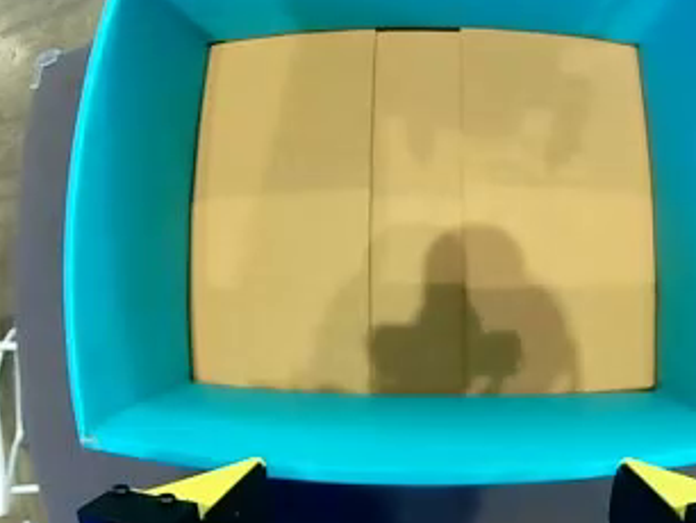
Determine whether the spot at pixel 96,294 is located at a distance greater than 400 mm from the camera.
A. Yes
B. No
B
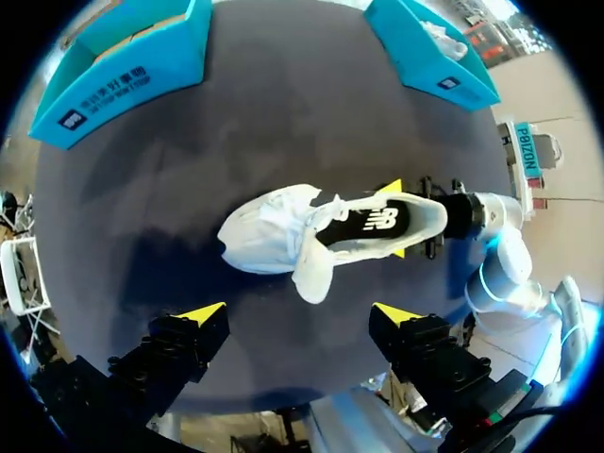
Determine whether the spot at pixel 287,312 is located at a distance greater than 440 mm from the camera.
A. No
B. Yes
A
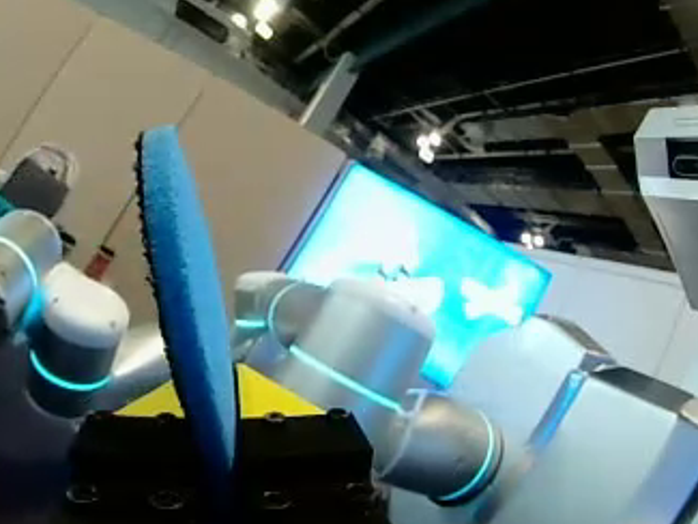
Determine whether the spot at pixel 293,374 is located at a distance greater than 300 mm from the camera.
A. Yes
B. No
A
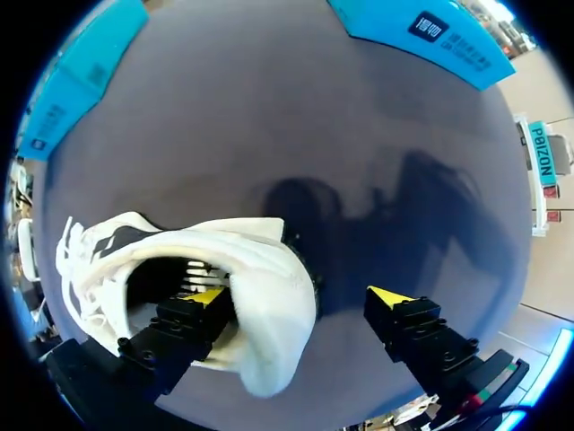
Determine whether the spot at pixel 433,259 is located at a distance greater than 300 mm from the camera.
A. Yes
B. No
B
